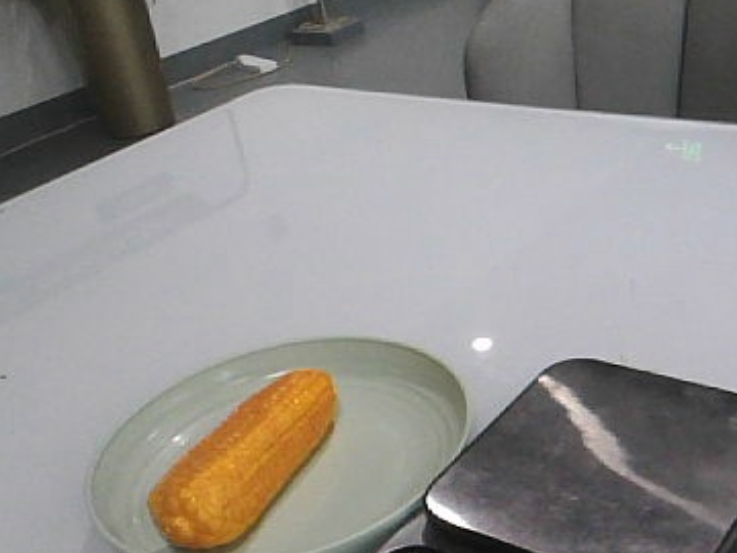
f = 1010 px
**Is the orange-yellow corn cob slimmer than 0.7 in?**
no

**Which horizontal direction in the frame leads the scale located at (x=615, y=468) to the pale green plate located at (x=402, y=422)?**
left

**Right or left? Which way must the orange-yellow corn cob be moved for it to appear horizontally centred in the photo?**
right

